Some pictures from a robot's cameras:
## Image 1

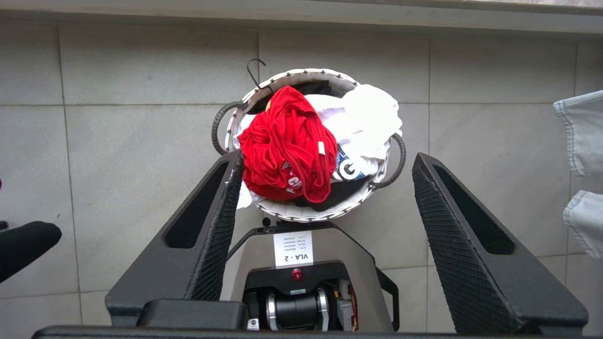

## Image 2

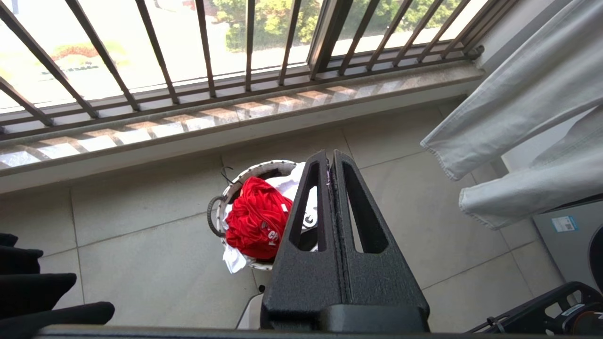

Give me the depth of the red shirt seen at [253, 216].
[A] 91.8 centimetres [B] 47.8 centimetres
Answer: A
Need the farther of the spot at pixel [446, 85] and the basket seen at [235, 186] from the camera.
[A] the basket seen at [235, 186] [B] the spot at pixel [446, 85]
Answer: B
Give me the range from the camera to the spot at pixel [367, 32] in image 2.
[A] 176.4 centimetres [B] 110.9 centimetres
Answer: B
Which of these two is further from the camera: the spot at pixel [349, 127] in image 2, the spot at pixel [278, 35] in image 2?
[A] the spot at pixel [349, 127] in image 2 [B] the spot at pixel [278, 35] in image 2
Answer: A
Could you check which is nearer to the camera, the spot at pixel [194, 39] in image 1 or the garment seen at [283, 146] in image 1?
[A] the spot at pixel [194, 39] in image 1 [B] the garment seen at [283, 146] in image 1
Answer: B
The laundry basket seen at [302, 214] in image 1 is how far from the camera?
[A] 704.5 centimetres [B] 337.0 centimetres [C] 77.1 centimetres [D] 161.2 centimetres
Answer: C
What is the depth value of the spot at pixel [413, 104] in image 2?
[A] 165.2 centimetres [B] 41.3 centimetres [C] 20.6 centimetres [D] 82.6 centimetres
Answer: A
